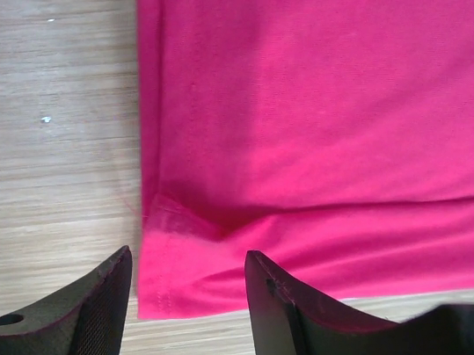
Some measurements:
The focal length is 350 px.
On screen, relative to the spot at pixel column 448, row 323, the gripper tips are higher.
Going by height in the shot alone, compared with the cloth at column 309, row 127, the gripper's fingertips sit lower.
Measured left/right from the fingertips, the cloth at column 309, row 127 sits 2.1 in to the right.
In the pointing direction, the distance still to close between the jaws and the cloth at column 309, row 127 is 1.8 in.
